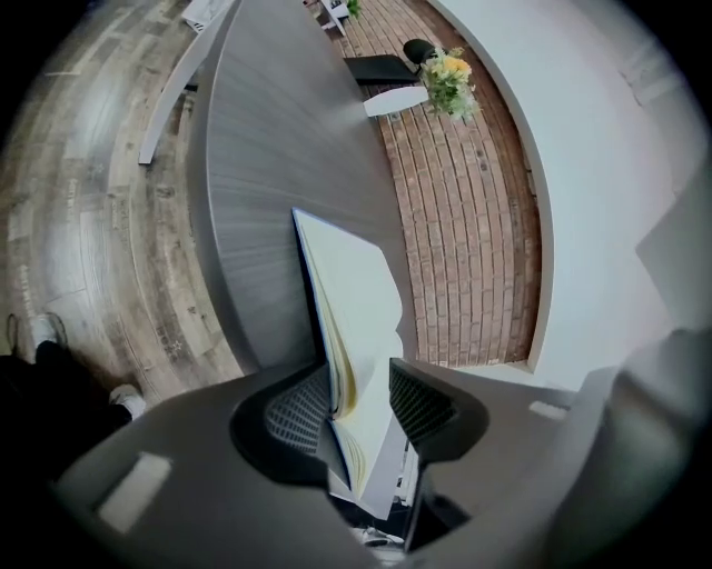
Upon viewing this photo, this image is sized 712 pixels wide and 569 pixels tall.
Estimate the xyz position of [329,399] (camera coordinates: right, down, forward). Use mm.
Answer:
(-18, 74, 90)

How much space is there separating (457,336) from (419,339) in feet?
0.66

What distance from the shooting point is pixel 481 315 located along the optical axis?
0.71 m

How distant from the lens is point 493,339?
28.15 inches

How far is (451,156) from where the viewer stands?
1.932 ft

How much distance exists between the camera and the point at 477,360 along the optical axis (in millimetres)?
768

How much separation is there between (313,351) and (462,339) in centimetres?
93.0

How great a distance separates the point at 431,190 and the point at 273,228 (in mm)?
786

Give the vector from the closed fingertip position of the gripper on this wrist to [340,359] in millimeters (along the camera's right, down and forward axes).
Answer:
(-18, -6, -17)

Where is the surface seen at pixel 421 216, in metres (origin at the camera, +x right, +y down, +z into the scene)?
(0.282, -0.288, 0.704)

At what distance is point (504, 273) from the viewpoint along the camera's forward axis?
2.082ft

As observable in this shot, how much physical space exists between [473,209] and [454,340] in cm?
65.6

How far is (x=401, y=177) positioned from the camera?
2.252ft

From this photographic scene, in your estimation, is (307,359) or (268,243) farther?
(307,359)

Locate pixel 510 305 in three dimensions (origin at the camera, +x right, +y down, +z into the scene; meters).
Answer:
(0.742, 0.124, 0.652)

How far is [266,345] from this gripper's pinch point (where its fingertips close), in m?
0.07

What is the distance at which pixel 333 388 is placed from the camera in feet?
0.30

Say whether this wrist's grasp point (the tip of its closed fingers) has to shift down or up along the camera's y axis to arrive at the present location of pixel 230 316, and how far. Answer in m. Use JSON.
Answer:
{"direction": "up", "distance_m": 0.040}

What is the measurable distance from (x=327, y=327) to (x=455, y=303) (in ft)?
2.70

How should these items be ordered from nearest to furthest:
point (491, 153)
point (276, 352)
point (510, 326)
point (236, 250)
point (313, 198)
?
point (236, 250) → point (276, 352) → point (313, 198) → point (491, 153) → point (510, 326)

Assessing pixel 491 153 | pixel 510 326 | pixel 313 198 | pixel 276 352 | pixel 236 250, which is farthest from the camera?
pixel 510 326

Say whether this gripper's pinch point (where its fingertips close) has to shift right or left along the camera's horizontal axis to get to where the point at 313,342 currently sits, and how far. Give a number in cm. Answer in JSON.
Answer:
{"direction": "left", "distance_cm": 3.5}

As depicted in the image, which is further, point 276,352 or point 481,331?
point 481,331

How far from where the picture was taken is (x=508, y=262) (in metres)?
0.62

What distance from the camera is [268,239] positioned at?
7.1 cm

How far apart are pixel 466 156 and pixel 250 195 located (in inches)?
35.09

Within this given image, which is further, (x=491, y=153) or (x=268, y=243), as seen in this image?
(x=491, y=153)
